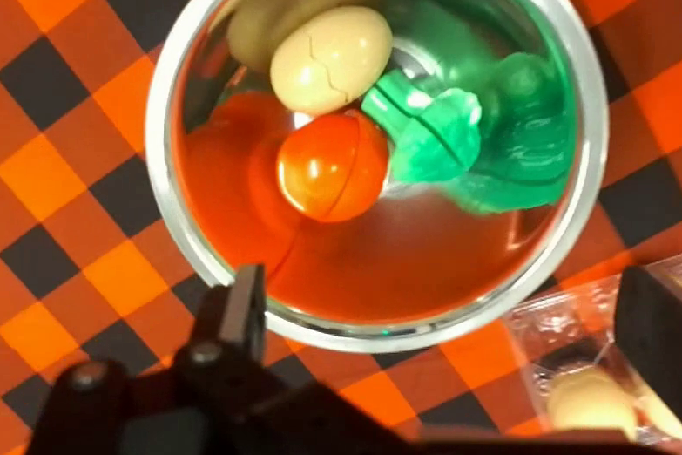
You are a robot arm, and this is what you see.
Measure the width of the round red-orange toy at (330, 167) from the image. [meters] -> ~0.059 m
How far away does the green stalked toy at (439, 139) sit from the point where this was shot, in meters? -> ~0.309 m
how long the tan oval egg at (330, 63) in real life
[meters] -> ~0.064 m
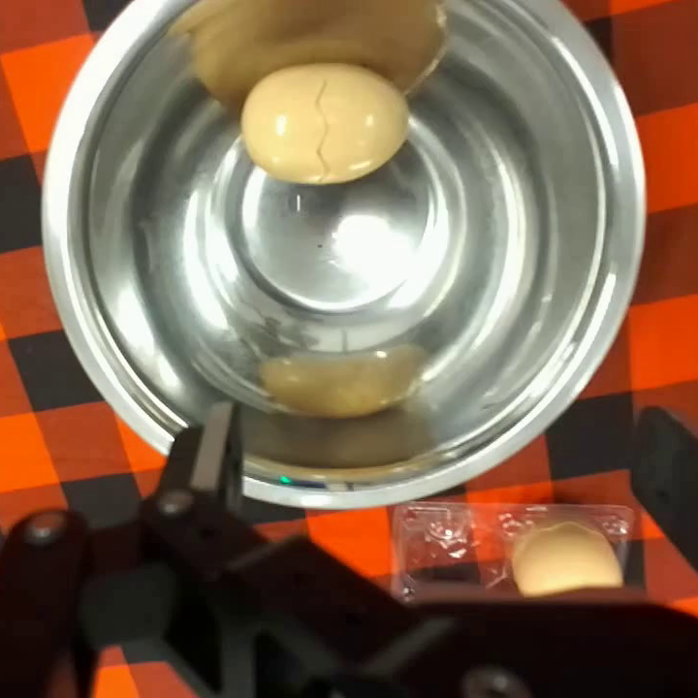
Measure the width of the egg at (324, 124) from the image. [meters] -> ~0.044 m
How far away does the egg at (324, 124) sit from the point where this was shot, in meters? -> ~0.261 m
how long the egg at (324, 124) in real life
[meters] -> ~0.064 m
